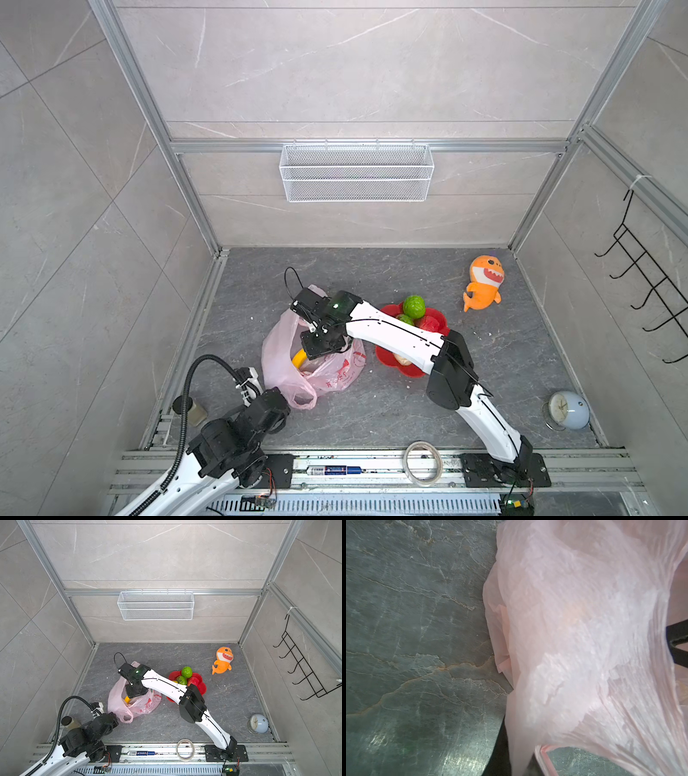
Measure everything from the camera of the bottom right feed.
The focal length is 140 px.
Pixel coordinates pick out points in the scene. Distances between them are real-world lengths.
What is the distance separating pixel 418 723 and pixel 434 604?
0.346 feet

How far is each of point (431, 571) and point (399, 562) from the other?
0.090 feet

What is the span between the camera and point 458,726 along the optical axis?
0.139 meters

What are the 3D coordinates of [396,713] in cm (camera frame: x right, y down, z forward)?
(-10.1, 5.1, 11.9)

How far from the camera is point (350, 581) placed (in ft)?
0.383

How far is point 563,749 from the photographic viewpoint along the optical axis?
186 mm

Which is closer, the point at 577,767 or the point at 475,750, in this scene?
the point at 475,750

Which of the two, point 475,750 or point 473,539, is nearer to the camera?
point 475,750

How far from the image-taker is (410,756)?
12.0 centimetres

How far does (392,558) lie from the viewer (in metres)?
0.132

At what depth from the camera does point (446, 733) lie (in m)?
0.134

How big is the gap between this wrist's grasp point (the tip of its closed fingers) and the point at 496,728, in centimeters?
6.9

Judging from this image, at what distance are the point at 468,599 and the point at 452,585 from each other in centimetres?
2.1

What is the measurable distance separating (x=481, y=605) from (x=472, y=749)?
14.1cm

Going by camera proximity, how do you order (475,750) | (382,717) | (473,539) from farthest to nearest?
(473,539) > (475,750) > (382,717)

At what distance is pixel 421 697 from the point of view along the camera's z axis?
0.421 feet

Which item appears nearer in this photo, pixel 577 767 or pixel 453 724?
pixel 453 724

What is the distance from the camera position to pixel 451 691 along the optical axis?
5.50 inches

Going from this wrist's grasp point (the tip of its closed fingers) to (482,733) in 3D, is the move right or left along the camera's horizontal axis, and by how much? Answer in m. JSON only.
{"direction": "left", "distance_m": 0.031}

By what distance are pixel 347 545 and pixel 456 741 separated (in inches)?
7.51

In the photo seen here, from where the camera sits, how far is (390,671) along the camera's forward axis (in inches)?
4.76

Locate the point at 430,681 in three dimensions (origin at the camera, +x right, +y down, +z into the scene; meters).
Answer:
(-0.081, 0.029, 0.133)

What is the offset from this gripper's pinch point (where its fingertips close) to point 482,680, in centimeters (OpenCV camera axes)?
(-3.3, -1.5, 5.8)

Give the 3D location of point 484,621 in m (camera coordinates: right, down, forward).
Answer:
(-0.038, -0.029, 0.164)

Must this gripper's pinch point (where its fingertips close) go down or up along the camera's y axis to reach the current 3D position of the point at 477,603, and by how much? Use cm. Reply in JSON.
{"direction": "up", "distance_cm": 9.6}

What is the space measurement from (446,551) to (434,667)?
0.121 m

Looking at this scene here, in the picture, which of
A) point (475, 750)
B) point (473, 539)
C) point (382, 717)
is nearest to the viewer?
point (382, 717)
